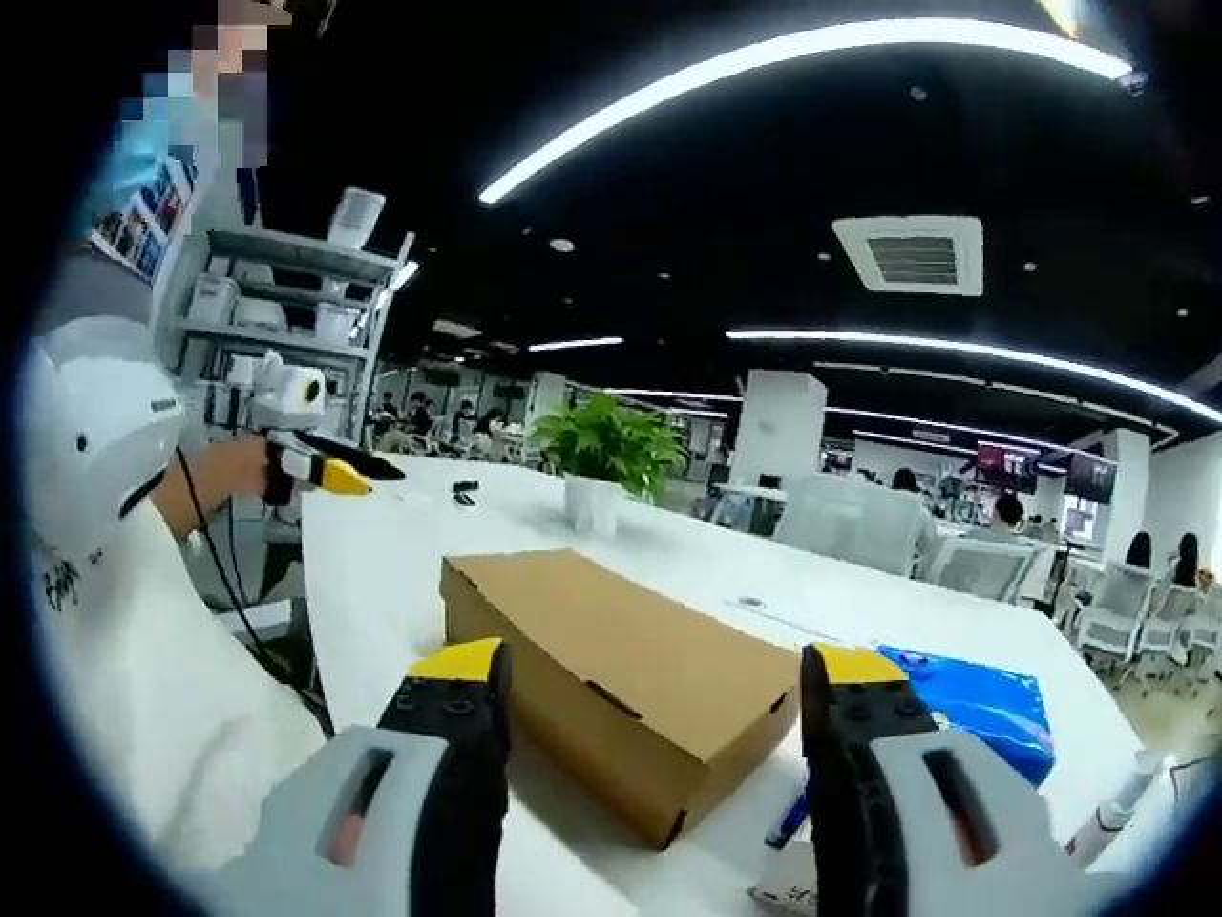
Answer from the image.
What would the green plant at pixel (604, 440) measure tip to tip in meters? 0.347 m.
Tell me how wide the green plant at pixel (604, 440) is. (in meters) 0.175 m.
